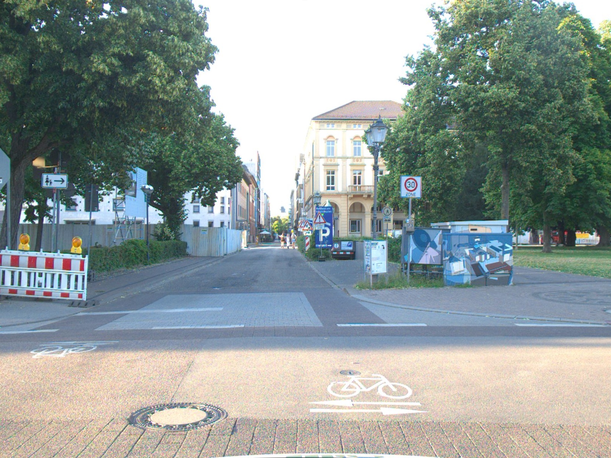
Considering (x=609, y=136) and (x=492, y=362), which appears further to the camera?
(x=609, y=136)

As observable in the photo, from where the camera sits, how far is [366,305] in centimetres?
1326

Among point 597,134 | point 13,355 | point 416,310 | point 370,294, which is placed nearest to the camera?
point 13,355

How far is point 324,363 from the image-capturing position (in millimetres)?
6853

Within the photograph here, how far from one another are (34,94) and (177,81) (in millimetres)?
4546

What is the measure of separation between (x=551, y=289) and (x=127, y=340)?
11203 millimetres

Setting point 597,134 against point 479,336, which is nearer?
point 479,336

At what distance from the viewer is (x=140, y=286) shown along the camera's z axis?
18710 millimetres

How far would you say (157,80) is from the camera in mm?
14310

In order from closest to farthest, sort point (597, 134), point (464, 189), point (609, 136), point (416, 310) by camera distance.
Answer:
point (416, 310) → point (597, 134) → point (609, 136) → point (464, 189)

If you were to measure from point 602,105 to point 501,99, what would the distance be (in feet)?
41.5

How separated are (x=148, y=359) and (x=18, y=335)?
11.4 feet

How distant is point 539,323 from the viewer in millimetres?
10384

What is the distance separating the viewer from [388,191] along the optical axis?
172ft

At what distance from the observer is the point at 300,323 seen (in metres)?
10.3

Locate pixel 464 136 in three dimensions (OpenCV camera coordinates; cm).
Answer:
(834, -463, 3247)

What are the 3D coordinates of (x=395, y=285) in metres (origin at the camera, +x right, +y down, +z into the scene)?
(2.47, 1.48, 16.92)

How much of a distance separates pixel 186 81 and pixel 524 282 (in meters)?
10.9

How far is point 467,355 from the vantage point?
24.0ft

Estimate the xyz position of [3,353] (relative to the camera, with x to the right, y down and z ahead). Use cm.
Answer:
(-372, 147, 757)

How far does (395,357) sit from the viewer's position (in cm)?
726

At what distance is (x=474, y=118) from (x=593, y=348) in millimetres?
20733

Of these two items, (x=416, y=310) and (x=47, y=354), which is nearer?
(x=47, y=354)
